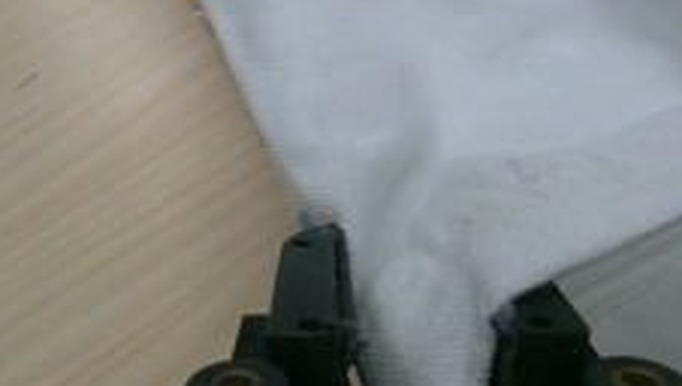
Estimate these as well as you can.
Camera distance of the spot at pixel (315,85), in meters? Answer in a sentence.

The z-distance from the camera to the spot at pixel (315,85) is 0.155m.

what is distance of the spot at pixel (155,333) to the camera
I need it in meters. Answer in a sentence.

The spot at pixel (155,333) lies at roughly 0.163m from the camera.

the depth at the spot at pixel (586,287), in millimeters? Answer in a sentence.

Relative to the camera, the spot at pixel (586,287) sits at a depth of 117mm.

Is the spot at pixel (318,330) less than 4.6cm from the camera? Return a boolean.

false

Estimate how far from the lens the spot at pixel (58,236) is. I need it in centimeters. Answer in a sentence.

The camera is separated from the spot at pixel (58,236) by 18.9cm.

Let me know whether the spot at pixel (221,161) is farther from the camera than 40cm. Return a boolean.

false

